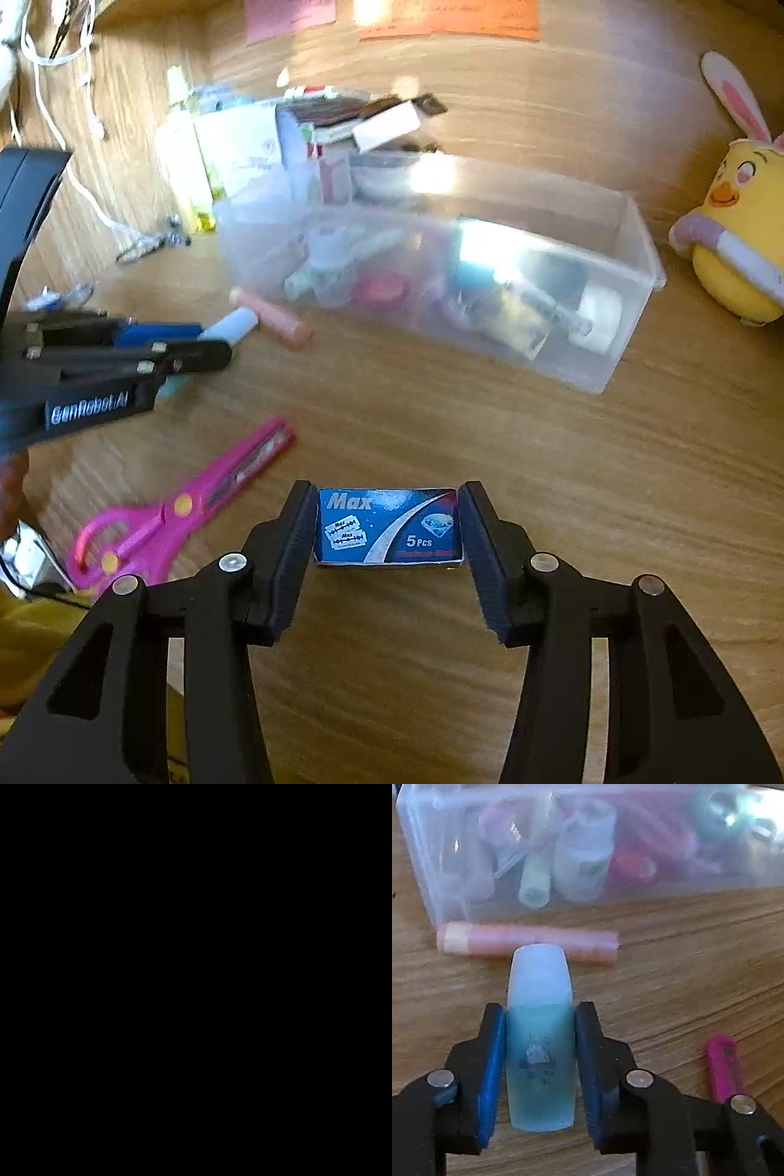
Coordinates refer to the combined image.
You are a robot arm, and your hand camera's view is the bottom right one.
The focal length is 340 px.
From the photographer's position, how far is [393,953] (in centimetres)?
14.9

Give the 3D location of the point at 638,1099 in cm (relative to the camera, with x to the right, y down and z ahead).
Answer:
(1.2, 2.8, 7.8)

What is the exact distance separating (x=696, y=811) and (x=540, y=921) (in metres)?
0.094

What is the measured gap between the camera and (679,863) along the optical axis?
0.166 meters

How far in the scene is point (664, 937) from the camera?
17.5cm

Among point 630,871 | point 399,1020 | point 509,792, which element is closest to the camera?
point 509,792

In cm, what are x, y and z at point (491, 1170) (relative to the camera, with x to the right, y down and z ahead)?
(-3.2, 7.0, 10.7)

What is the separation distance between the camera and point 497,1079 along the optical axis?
0.092 meters

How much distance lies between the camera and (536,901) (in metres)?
0.162

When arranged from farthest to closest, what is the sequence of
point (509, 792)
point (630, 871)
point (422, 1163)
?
point (630, 871)
point (509, 792)
point (422, 1163)

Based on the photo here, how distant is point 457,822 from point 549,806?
0.035 meters

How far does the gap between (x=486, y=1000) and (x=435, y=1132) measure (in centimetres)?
8.4

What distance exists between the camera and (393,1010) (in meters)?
0.134

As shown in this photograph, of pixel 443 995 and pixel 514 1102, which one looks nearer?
pixel 514 1102

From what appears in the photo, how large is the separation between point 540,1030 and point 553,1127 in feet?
0.117

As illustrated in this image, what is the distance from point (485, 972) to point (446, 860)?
5.3 centimetres

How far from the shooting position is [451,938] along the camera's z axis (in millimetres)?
144

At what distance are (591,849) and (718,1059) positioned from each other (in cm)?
10.5

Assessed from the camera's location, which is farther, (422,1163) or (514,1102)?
(514,1102)

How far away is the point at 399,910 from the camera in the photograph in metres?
0.164

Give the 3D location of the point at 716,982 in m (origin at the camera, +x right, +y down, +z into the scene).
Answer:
(0.064, 0.003, 0.163)

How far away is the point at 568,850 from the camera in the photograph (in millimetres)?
138

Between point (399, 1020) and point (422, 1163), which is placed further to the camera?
point (399, 1020)
